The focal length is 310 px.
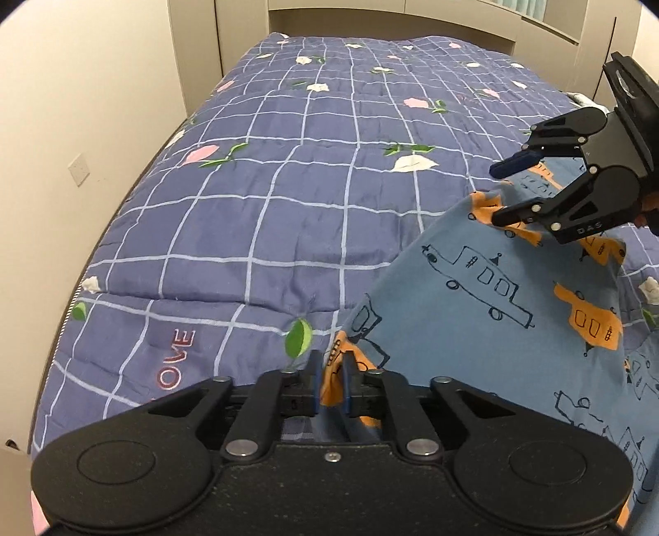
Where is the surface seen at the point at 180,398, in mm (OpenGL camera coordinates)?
(-46, -34, -80)

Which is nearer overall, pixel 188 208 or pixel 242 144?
pixel 188 208

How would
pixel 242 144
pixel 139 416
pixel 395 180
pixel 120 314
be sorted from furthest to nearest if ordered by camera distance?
pixel 242 144 → pixel 395 180 → pixel 120 314 → pixel 139 416

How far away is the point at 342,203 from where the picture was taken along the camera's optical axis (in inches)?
10.26

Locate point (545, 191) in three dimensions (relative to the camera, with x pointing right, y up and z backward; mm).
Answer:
(253, 111, -293)

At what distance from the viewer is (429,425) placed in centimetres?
6.8

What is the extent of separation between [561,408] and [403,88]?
0.556m

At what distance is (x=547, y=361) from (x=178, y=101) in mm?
1866

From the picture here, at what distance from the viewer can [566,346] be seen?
0.589 ft

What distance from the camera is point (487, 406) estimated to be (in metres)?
0.078

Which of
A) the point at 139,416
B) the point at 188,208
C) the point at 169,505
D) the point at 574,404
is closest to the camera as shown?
the point at 169,505

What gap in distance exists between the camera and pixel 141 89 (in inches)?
39.33

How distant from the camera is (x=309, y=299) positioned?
201 mm

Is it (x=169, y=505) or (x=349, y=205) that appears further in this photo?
(x=349, y=205)

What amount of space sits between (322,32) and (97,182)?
1382 mm

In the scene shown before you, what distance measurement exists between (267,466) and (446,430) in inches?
1.97

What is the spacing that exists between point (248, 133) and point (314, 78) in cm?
27.2

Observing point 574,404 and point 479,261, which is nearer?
point 574,404

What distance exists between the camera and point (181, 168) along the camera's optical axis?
0.963 ft

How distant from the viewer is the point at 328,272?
0.215m

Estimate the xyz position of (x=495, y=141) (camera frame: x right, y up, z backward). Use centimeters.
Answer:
(23.8, 20.9, -37.3)

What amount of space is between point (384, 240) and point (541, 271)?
0.457 ft

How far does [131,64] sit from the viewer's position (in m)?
0.871
